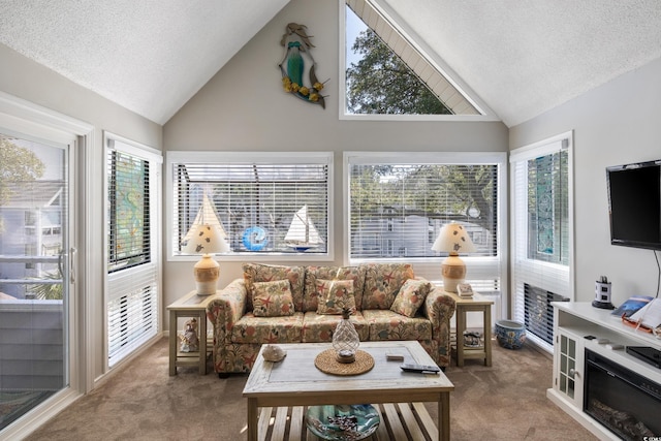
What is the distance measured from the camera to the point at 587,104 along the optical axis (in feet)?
9.43

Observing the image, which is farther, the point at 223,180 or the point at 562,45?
the point at 223,180

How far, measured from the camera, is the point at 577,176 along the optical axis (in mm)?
2967

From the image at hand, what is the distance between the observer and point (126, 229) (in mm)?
3297

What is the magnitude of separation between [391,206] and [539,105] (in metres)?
1.76

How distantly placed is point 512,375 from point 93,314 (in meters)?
3.52

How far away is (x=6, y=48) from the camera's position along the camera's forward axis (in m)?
2.04

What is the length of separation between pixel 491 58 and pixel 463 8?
0.55 metres

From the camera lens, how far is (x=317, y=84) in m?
3.85

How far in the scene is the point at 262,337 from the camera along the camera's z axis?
292 cm

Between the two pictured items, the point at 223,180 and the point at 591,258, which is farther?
the point at 223,180

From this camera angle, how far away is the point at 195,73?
354 centimetres

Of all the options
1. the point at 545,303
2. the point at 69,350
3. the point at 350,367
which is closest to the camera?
the point at 350,367

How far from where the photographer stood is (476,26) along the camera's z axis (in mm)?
3076

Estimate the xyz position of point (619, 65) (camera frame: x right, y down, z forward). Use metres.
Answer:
(2.10, -1.13, 2.51)

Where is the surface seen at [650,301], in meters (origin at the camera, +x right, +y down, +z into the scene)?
(2.01, 0.51, 2.17)

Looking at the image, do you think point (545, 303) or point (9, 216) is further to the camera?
point (545, 303)

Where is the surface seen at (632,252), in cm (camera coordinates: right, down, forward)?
(216, 23, 247)

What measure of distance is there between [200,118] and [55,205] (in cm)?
181

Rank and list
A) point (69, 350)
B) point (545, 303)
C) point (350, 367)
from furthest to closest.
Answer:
point (545, 303) → point (69, 350) → point (350, 367)

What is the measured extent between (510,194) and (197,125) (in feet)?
12.0

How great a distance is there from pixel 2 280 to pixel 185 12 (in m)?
2.30

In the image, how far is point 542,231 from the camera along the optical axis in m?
3.56
